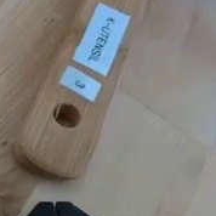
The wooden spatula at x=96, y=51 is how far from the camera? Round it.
14 centimeters
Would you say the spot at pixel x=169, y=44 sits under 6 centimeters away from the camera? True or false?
false
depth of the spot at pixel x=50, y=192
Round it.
11 centimeters
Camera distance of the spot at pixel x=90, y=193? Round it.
12 centimeters
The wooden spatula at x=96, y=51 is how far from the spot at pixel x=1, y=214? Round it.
7 centimeters
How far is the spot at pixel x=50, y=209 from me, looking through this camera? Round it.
9 centimeters
